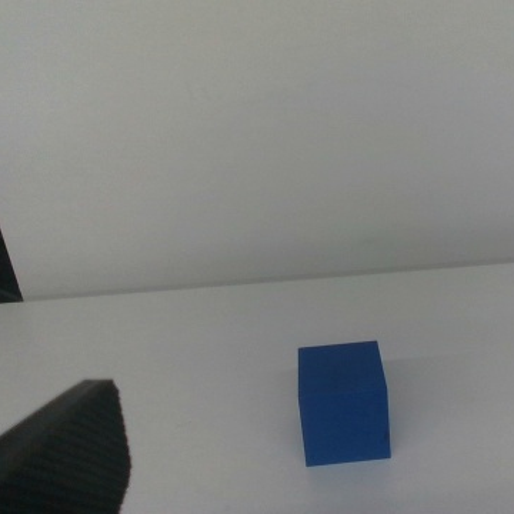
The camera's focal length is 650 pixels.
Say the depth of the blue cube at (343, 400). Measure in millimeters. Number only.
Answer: 353
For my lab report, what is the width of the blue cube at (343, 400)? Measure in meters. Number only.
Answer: 0.048
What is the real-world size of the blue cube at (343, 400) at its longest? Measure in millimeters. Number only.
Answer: 68
